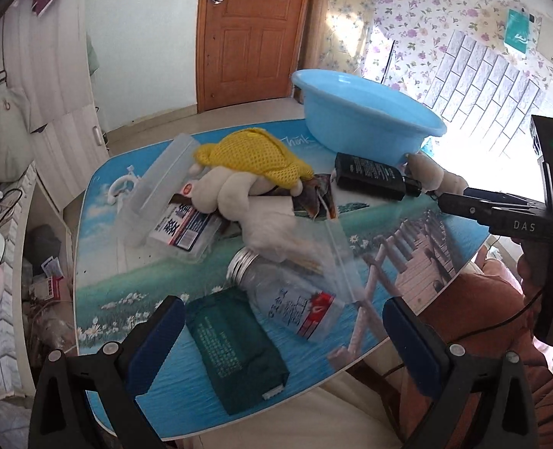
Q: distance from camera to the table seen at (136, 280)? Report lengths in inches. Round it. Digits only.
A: 7
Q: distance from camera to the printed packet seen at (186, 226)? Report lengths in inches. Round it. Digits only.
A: 7
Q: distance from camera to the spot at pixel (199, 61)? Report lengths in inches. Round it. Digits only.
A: 50
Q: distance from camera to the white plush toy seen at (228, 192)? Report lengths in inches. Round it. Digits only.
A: 7
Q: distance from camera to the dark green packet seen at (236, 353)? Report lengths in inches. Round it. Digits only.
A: 5
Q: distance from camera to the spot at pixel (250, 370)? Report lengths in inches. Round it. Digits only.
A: 5
